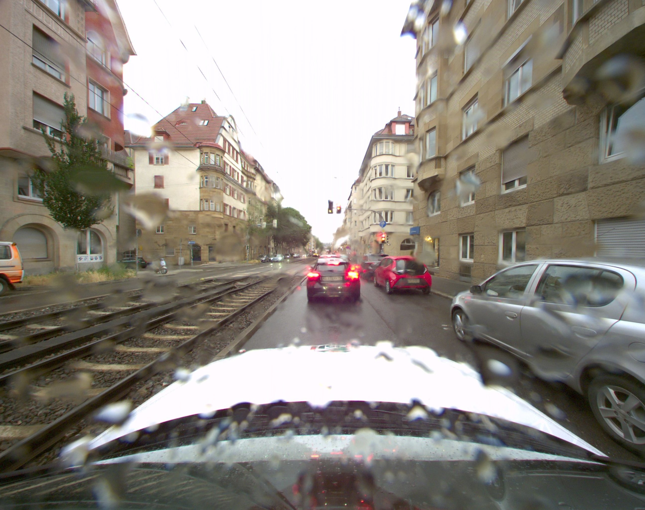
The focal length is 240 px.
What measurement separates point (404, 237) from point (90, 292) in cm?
3219

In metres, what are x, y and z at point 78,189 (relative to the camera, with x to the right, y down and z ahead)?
(-11.69, -2.96, 11.37)

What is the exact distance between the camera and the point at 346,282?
7.68 metres

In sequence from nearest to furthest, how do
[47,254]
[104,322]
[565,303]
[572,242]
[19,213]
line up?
[565,303]
[104,322]
[572,242]
[19,213]
[47,254]

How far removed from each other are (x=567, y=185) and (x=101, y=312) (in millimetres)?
13729

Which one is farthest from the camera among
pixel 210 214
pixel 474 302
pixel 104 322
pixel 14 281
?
pixel 210 214

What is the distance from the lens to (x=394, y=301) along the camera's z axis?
8601mm

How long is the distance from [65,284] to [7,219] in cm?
542

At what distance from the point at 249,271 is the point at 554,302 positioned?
2093 cm

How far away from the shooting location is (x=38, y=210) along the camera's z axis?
13.5 metres

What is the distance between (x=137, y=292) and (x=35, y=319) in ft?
12.7

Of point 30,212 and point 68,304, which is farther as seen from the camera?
point 30,212

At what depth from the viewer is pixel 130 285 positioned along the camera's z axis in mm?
11552

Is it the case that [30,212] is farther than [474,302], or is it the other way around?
[30,212]

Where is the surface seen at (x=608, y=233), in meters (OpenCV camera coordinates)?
(6.95, -0.48, 5.97)

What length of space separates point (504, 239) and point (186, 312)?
11469mm

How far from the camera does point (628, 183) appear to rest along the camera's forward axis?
544 cm

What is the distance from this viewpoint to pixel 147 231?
1361 inches

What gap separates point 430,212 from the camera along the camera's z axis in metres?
16.6

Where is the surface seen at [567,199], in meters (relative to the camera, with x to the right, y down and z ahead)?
(6.81, -1.50, 6.84)

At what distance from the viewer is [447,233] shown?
45.2 ft

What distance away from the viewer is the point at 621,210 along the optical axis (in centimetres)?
559

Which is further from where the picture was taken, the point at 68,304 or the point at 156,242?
the point at 156,242
